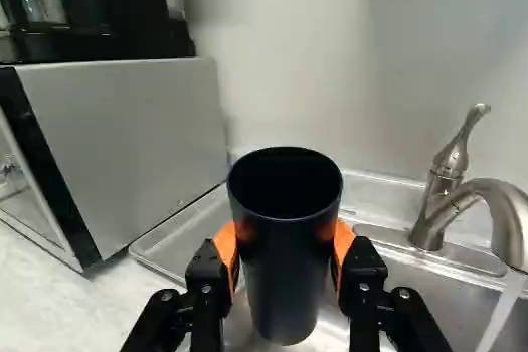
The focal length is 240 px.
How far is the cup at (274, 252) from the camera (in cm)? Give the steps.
Physical size ≈ 15.4 cm
Opposite edges: (263, 336), (290, 147)
Size in pixels = √((290 − 263)² + (336 − 147)²) = 191 px
Depth = focal length × physical size / size in pixels = 240 × 15.4 / 191 = 19.4 cm
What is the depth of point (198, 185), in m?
0.562
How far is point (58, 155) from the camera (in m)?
0.307
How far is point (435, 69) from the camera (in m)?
0.425
